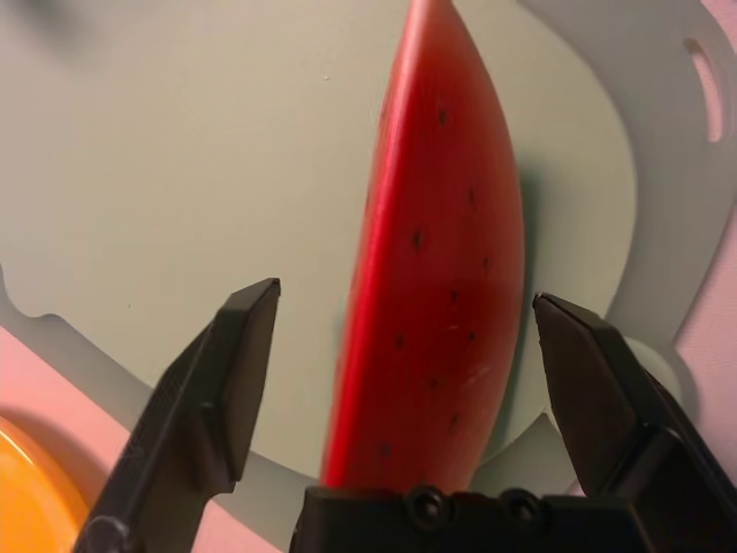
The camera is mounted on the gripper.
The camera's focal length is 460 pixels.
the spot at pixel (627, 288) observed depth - 0.130m
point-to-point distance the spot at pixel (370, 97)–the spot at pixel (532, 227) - 0.071m
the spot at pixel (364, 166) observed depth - 0.158m
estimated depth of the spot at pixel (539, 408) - 0.138m
